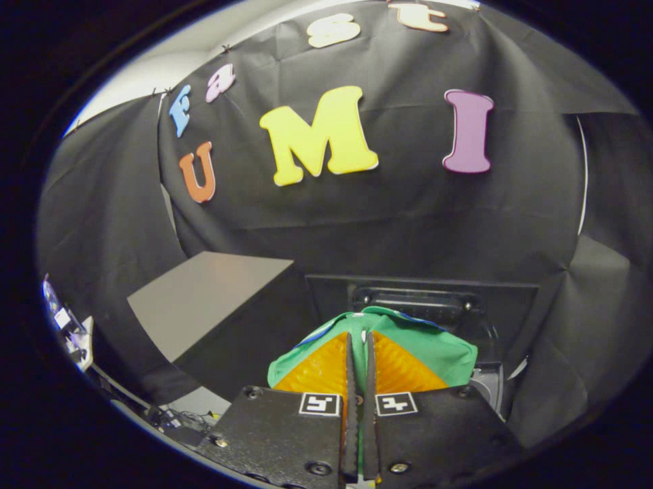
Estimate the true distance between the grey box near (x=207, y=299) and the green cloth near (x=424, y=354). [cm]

35.0 centimeters

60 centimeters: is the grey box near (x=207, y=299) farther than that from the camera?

nope

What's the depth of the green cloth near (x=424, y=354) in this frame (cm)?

11.6 centimeters

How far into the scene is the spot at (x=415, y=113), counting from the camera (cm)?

44.8 centimeters

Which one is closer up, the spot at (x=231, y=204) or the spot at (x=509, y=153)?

the spot at (x=509, y=153)

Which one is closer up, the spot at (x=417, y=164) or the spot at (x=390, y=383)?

the spot at (x=390, y=383)

